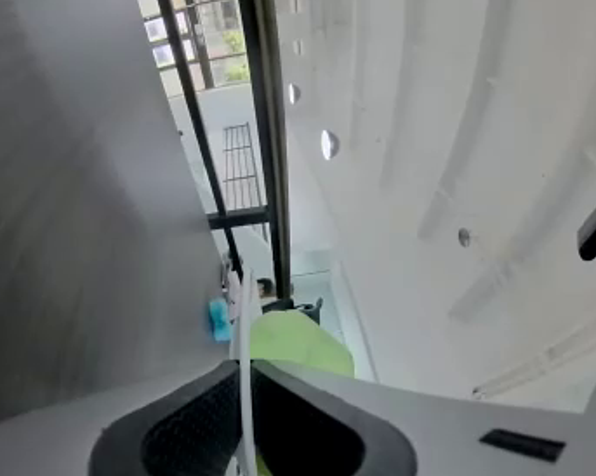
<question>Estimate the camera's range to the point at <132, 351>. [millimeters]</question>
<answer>239mm</answer>
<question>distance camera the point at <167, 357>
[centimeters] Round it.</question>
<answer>33cm</answer>
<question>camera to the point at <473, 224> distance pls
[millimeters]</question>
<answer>2882mm</answer>
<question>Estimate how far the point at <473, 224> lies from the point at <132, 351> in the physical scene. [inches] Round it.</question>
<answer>136in</answer>
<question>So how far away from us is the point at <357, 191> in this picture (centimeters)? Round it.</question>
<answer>503cm</answer>
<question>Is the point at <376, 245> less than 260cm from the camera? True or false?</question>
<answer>false</answer>
